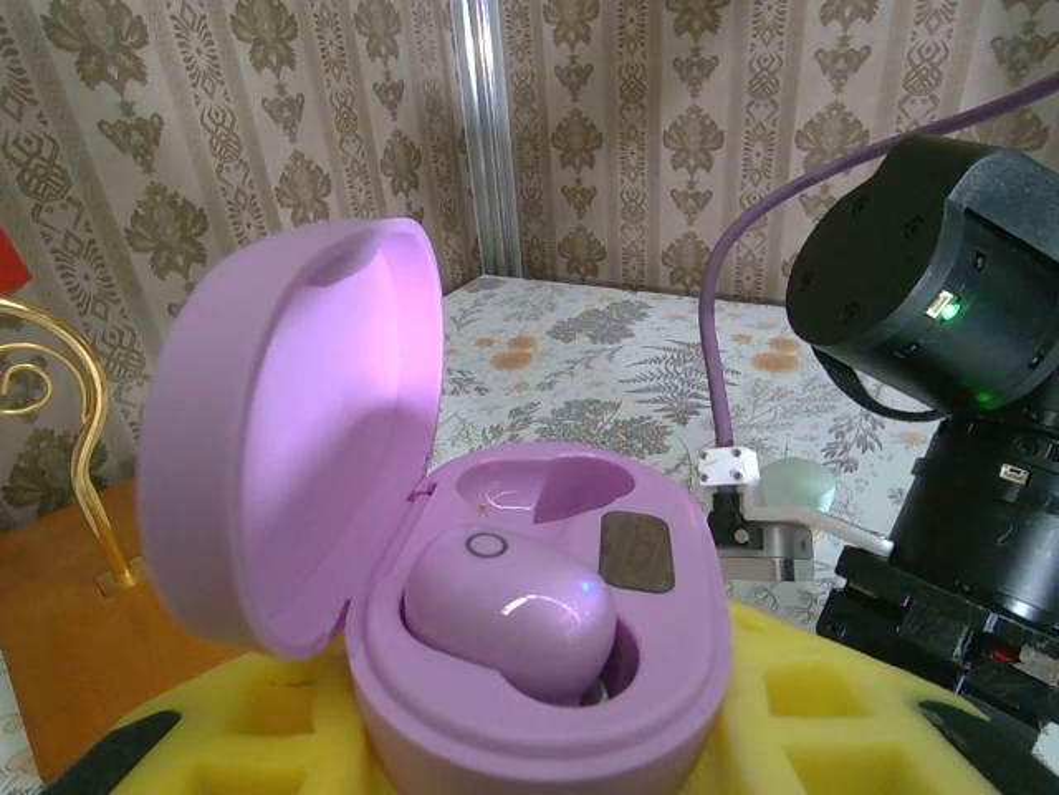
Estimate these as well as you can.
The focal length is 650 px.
The estimated width of the glossy lilac plastic earbud is 1.3 cm.
In the real world, the longest dimension of the glossy lilac plastic earbud is about 2.0 cm.
The estimated distance from the glossy lilac plastic earbud at [498, 600] to the purple charging case at [292, 504] is 2.6 cm.
